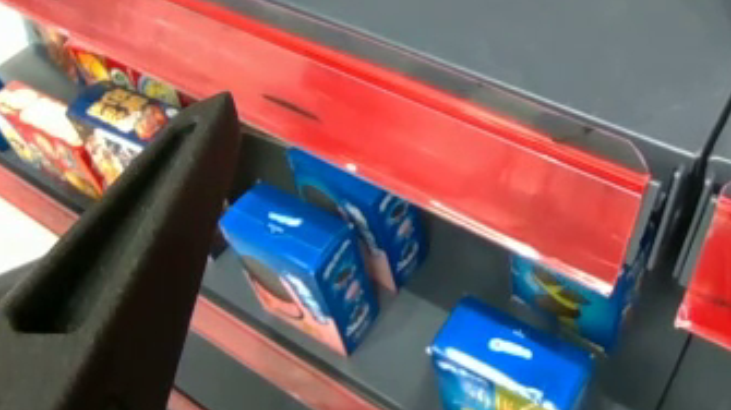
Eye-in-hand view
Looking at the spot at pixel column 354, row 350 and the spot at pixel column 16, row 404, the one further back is the spot at pixel column 354, row 350.
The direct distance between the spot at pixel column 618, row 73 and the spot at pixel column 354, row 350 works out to 0.460 m.
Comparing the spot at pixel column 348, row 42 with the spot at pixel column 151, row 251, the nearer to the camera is the spot at pixel column 151, row 251.
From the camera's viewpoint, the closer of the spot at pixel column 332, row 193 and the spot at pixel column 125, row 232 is the spot at pixel column 125, row 232.
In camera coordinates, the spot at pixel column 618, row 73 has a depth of 0.207 m.
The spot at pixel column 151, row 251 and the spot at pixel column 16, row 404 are 0.023 m apart.
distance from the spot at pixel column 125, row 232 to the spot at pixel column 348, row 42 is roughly 0.158 m
